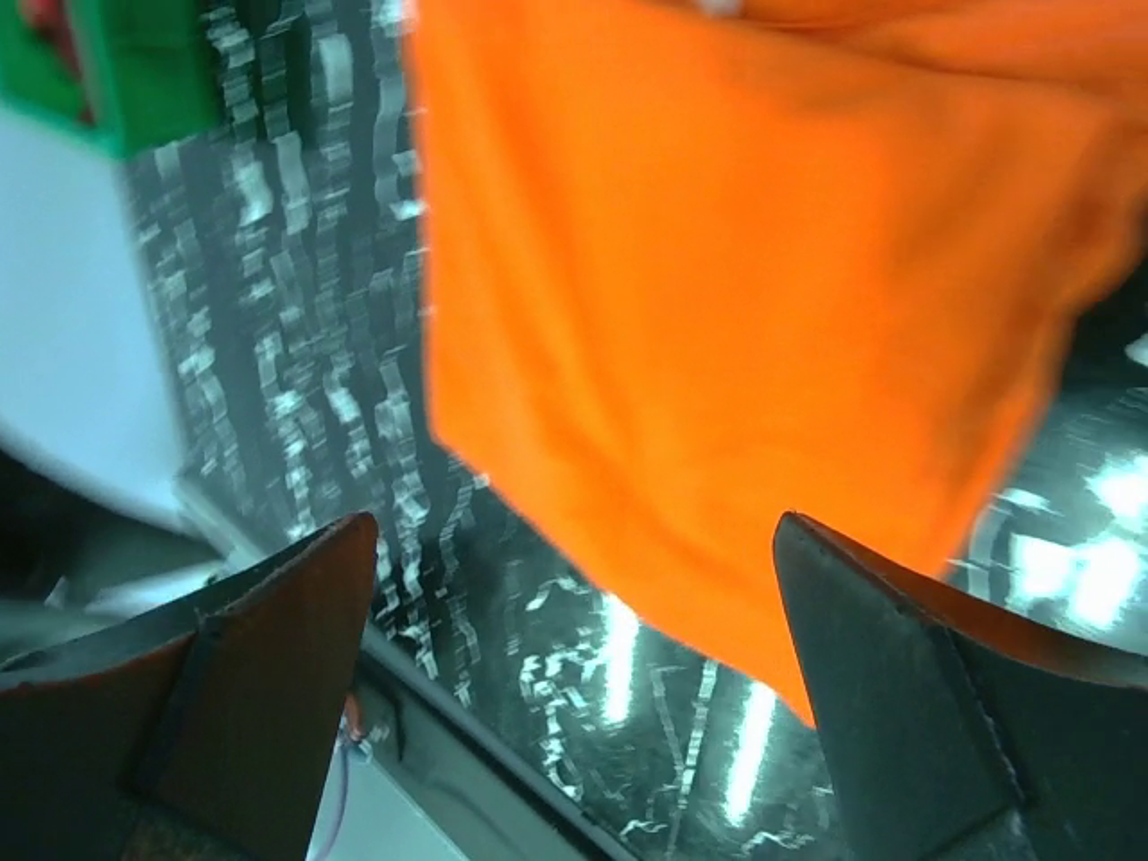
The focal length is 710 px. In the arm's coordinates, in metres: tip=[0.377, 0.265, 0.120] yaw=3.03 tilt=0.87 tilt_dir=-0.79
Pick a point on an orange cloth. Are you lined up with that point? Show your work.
Orange cloth: pixel (772, 260)
Going straight down, the gripper lands at: (760, 432)
Offset right in the image ≈ 0.000 m
Offset up in the image ≈ 0.049 m
Image right, in the arm's axes = (cos(yaw), sin(yaw)) = (cos(3.03), sin(3.03)) = (-0.994, 0.111)
Image up, in the arm's axes = (-sin(yaw), cos(yaw)) = (-0.111, -0.994)
Move = offset right · image right + offset up · image up = 0.000 · (-0.994, 0.111) + 0.049 · (-0.111, -0.994) = (-0.005, -0.049) m
Goal = tip + move = (0.377, 0.265) + (-0.005, -0.049) = (0.372, 0.216) m
Length of the move = √((-0.005)² + (-0.049)²) = 0.049 m
Lined up (within 0.02 m)? 0.049 ≥ 0.02, so no
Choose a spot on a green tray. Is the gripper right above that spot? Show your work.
Green tray: pixel (146, 52)
Going straight down, the gripper lands at: (760, 432)
Offset right in the image ≈ -0.378 m
Offset up in the image ≈ 0.136 m
Image right, in the arm's axes = (cos(yaw), sin(yaw)) = (cos(3.03), sin(3.03)) = (-0.994, 0.111)
Image up, in the arm's axes = (-sin(yaw), cos(yaw)) = (-0.111, -0.994)
Move = offset right · image right + offset up · image up = -0.378 · (-0.994, 0.111) + 0.136 · (-0.111, -0.994) = (0.361, -0.177) m
Goal = tip + move = (0.377, 0.265) + (0.361, -0.177) = (0.738, 0.088) m
Length of the move = √(0.361² + (-0.177)²) = 0.402 m
Lined up (within 0.02 m)? 0.402 ≥ 0.02, so no
